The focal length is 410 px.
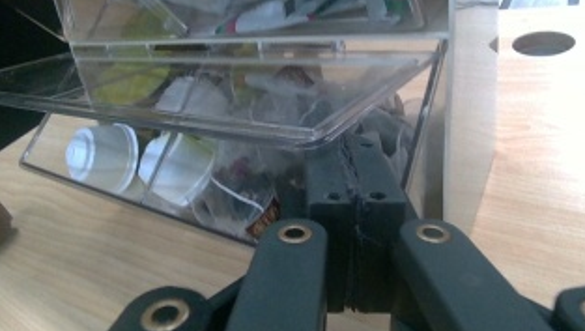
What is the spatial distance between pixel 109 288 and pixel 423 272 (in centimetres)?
26.3

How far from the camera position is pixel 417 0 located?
134 millimetres

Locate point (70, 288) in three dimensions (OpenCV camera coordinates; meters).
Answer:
(-0.151, 0.084, 0.284)

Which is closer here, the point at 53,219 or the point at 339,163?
the point at 339,163

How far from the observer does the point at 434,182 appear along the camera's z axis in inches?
6.65

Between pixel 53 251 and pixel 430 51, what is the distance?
1.022ft

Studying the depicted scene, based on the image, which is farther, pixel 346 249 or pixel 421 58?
pixel 421 58

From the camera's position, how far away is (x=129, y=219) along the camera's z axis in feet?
1.07

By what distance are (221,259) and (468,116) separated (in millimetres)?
173

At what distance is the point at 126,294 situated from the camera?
267mm

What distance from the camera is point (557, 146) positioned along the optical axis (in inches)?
10.18

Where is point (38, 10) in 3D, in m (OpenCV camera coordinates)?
(-0.158, -0.097, 0.251)

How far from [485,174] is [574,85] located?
133mm

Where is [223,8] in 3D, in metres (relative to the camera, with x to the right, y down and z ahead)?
(-0.032, -0.073, 0.185)

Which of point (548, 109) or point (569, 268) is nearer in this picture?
point (569, 268)

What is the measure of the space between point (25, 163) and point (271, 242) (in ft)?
0.87

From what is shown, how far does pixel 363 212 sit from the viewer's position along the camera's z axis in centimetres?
8.1

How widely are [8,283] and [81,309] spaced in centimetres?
8.3

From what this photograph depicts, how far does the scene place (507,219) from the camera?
0.751 ft

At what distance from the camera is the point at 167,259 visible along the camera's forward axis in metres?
0.28

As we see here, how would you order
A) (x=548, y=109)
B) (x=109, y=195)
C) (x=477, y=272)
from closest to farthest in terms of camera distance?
(x=477, y=272), (x=109, y=195), (x=548, y=109)

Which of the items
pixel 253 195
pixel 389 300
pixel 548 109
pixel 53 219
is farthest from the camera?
pixel 53 219

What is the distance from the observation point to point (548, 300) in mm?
190
